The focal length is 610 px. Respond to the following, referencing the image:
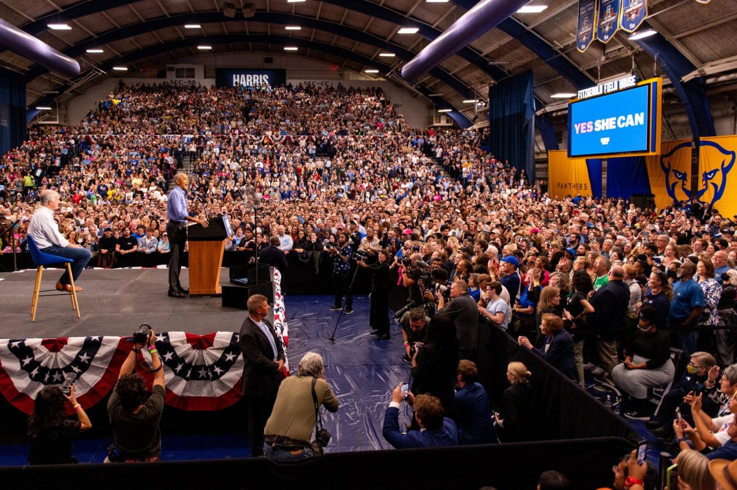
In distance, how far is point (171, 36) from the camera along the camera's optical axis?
108ft

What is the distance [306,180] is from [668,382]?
752 inches

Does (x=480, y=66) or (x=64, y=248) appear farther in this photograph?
(x=480, y=66)

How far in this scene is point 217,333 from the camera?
620 cm

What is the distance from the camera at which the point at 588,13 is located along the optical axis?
15914 millimetres

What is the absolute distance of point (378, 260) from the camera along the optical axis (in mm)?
9781

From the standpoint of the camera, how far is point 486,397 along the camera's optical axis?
4832mm

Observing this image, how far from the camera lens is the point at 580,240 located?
1088 centimetres

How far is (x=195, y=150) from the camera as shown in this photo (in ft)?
83.9

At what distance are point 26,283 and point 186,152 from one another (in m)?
17.5

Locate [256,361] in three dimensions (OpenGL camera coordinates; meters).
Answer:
(-0.97, -1.01, -5.28)

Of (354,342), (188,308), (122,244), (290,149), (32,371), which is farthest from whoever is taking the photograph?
(290,149)

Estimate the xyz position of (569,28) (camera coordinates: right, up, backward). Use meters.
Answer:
(6.44, 6.95, -19.56)

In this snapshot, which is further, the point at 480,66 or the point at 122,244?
the point at 480,66

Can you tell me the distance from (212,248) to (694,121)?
15.6 meters

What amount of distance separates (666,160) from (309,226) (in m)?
11.9

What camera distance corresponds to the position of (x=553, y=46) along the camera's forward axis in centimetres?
2141

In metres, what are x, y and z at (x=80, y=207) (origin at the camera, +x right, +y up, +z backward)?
(-9.14, 1.20, -19.34)

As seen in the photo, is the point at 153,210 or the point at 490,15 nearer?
the point at 490,15

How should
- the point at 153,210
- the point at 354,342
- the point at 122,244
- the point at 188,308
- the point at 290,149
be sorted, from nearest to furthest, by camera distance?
the point at 188,308 → the point at 354,342 → the point at 122,244 → the point at 153,210 → the point at 290,149

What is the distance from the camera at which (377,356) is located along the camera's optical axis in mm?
8727

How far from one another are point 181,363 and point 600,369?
15.5 ft

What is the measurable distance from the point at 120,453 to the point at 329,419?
101 inches
